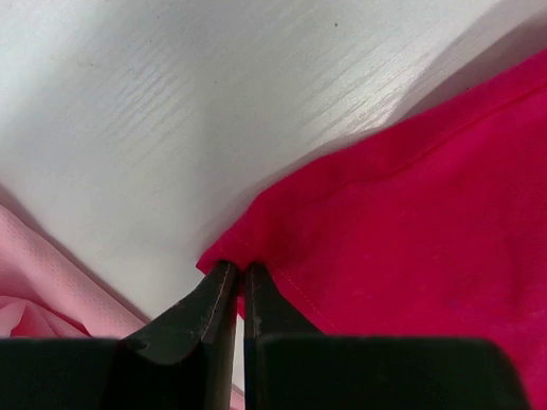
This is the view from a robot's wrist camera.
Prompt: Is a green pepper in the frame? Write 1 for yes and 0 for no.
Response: 0

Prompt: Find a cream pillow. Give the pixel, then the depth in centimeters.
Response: There isn't a cream pillow in this view.

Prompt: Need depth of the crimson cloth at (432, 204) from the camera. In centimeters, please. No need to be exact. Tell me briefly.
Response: About 13cm.

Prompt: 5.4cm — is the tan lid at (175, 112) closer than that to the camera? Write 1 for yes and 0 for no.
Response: I can't spot any tan lid.

